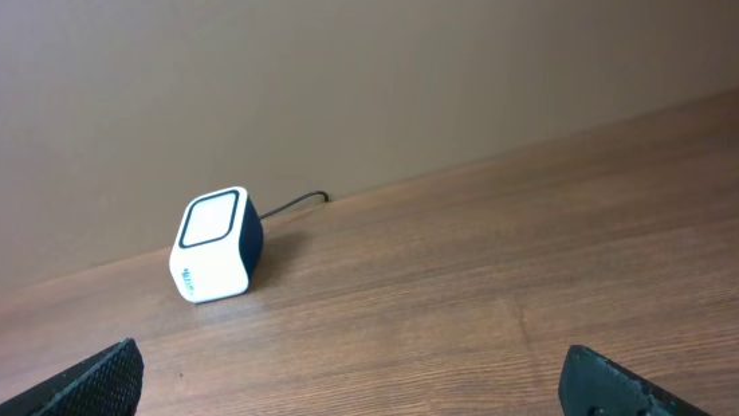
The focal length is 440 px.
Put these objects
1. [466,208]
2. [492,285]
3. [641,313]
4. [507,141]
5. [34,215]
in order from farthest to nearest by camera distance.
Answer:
1. [34,215]
2. [507,141]
3. [466,208]
4. [492,285]
5. [641,313]

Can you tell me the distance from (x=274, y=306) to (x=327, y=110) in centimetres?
27.5

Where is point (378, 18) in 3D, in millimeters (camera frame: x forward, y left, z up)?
(534, -11, 234)

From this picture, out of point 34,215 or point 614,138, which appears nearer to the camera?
point 614,138

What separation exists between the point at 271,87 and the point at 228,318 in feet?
0.99

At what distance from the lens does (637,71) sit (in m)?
0.56

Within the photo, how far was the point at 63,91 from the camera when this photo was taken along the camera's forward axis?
576mm

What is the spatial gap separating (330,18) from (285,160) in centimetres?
20.3

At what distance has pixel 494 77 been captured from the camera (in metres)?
0.57

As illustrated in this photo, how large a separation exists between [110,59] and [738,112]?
0.78m

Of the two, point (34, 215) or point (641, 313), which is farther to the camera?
point (34, 215)

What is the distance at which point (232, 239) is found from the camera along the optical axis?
482 mm

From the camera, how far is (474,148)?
61.4cm

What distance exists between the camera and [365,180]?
0.64 metres

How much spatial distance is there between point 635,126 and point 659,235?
0.25 m

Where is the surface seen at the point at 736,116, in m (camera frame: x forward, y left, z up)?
(0.516, -0.424, 0.106)

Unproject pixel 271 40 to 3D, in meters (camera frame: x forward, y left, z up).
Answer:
(0.547, 0.125, 0.213)

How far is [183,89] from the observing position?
1.888ft

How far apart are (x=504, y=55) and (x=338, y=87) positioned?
0.708ft

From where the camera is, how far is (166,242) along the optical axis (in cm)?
69.0

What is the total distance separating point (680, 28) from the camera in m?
0.54

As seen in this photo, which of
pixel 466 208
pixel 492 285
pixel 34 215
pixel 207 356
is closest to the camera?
pixel 492 285

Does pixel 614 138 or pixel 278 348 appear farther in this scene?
pixel 614 138
